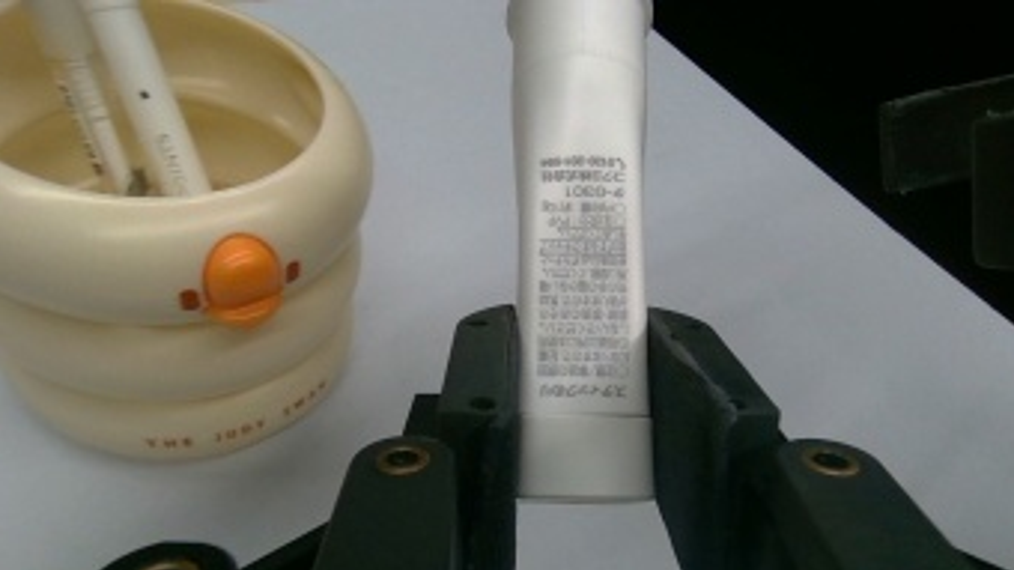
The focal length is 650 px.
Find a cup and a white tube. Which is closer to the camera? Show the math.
Cup: pixel (126, 225), depth ≈ 12.6 cm
White tube: pixel (586, 225), depth ≈ 9.1 cm
Comparison: 9.1 < 12.6
Closer: white tube
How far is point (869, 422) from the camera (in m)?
0.300
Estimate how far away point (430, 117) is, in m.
0.334
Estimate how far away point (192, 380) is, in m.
0.158
